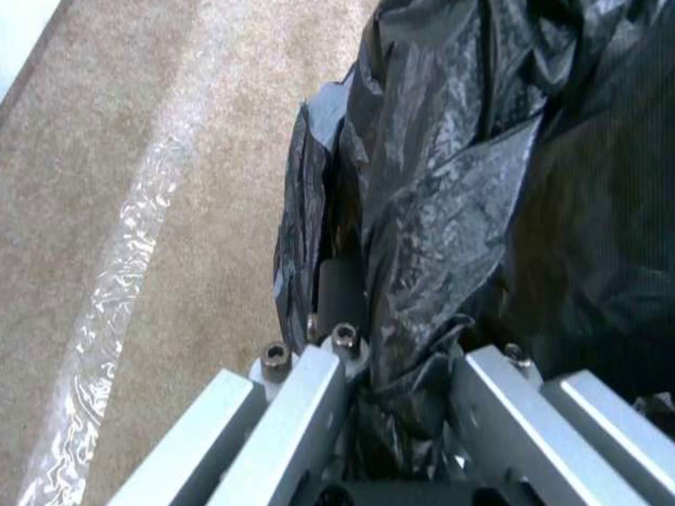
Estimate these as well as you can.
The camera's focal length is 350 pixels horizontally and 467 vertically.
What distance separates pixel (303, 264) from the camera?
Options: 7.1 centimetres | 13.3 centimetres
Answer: 13.3 centimetres
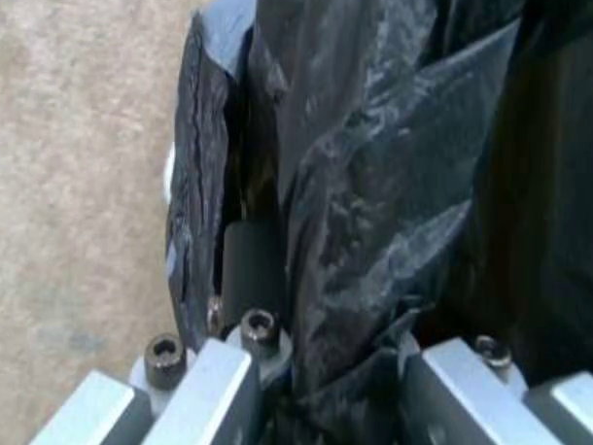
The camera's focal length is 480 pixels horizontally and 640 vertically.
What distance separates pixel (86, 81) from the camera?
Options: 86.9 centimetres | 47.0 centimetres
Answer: 47.0 centimetres
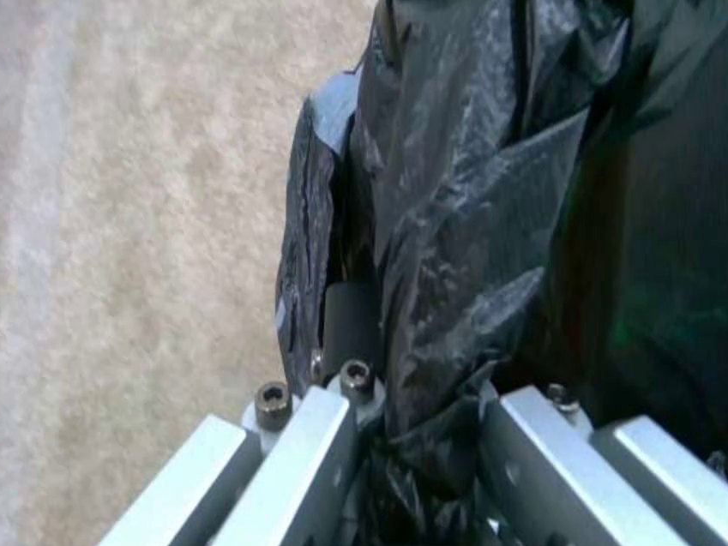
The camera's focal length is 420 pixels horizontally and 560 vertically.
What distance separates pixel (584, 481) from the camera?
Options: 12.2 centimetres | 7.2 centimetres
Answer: 7.2 centimetres
